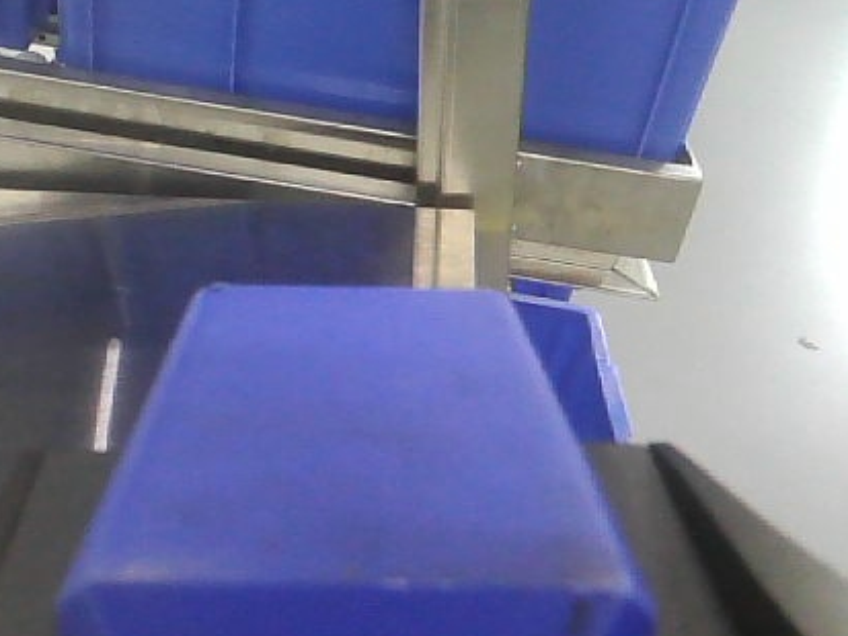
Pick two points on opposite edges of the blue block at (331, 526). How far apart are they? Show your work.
True size ≈ 3.9 cm
Edges: (93, 526), (614, 526)
Size in the image = 614 - 93 = 521 px
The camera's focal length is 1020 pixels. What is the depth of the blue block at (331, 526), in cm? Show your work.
Depth = focal length × true size / size in the image = 1020 × 3.9 / 521 = 7.6 cm
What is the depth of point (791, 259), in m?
2.11
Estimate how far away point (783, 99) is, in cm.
287.9
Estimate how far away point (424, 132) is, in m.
0.66
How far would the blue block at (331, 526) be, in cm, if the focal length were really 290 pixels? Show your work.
Depth = focal length × true size / size in the image = 290 × 3.9 / 521 = 2.2 cm
